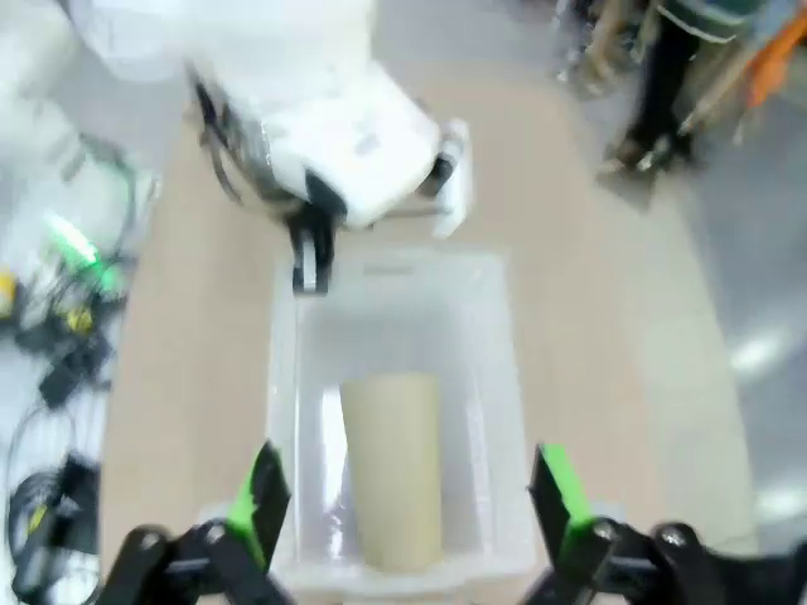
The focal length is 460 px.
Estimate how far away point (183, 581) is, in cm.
8.1
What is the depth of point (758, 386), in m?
1.370
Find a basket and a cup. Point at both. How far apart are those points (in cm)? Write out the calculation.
Basket: pixel (285, 378), depth ~ 44.4 cm
Cup: pixel (392, 466), depth ~ 30.8 cm
Offset across the image ~ 12.0 cm
Depth offset = 44.4 - 30.8 = 13.6 cm
Straight-line distance = sqrt(offset across the image**2 + depth offset**2) = sqrt(12.0**2 + 13.6**2) = 18.1 cm
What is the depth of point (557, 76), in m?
1.938
